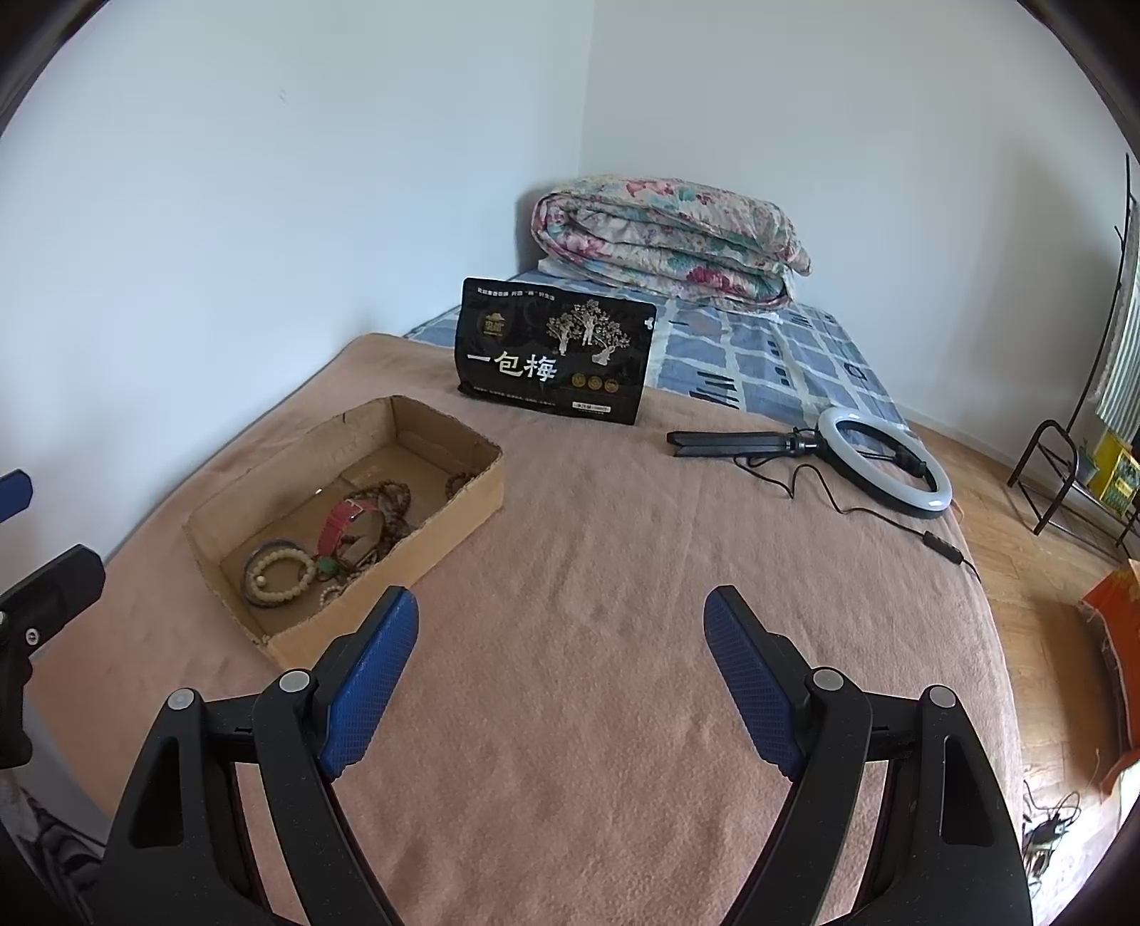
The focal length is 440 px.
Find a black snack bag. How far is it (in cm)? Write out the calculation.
Position in the image: (543, 348)
Edge pixels: (456, 334), (646, 365)
Apparent size = √((646 - 456)² + (365 - 334)²) = 193 px
True size ≈ 23.2 cm
Distance = focal length · true size / apparent size = 440 · 23.2 / 193 = 52.9 cm
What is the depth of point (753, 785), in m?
0.214
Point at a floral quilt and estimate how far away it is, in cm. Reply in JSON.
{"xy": [682, 239], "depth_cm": 97.8}
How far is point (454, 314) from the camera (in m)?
0.847
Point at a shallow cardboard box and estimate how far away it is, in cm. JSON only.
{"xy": [397, 439], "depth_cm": 45.6}
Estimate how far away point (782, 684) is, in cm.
7.1
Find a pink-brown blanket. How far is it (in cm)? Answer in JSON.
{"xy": [560, 763], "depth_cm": 23.0}
